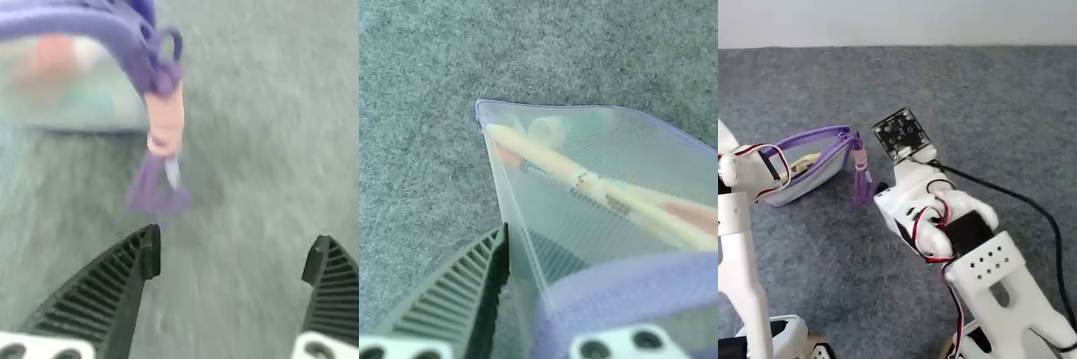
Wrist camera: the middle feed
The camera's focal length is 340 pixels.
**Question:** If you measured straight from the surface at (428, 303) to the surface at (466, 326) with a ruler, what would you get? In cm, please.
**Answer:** 1.4 cm

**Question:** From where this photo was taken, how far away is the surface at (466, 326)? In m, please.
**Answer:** 0.081 m

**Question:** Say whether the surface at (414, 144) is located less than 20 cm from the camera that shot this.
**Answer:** no

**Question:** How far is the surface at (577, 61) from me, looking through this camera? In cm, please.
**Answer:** 26.4 cm

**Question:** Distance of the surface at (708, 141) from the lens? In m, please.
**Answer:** 0.293 m

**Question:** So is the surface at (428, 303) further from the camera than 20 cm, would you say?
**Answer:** no

